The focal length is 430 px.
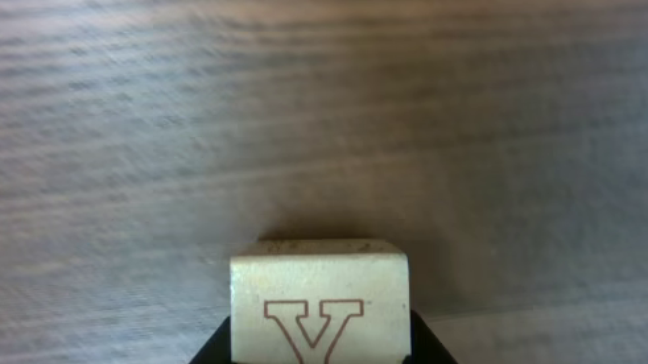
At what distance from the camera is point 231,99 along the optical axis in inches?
3.70

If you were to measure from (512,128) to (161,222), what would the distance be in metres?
0.08

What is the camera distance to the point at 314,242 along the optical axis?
0.10 m

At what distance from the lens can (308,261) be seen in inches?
3.04

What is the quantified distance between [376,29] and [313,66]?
0.61 inches

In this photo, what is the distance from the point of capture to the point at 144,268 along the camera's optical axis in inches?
4.07

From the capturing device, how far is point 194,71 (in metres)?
0.09

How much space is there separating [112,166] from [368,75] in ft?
0.20

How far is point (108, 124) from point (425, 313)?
87mm

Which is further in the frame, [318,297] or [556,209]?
[556,209]

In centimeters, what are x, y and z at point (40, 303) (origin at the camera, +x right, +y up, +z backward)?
(-7.1, -3.1, -10.6)

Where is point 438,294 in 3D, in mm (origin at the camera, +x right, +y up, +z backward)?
(28, -28, -106)

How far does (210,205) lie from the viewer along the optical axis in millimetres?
100

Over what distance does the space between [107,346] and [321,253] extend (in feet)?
0.23

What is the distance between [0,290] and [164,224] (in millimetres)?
46

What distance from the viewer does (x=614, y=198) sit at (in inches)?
3.95

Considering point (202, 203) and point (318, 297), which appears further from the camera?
point (202, 203)

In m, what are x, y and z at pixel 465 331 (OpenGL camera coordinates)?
(0.036, -0.038, -0.108)

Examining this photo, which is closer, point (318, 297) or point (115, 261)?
point (318, 297)

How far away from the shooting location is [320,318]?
0.252 feet

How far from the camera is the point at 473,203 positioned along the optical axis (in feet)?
0.33
